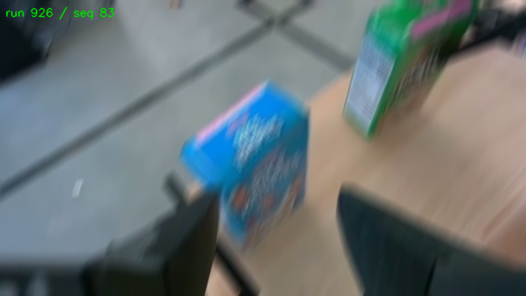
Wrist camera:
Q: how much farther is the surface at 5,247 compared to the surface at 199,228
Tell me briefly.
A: Close to 130.1 centimetres.
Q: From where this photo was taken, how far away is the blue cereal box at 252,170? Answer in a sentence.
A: Its depth is about 16.9 centimetres.
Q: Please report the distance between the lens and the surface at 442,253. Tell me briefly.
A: About 6.2 centimetres from the camera.
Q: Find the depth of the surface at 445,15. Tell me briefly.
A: 21.2 centimetres from the camera.
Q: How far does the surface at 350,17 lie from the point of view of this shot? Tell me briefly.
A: 206.0 centimetres.
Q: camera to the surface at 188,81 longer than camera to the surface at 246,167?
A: Yep
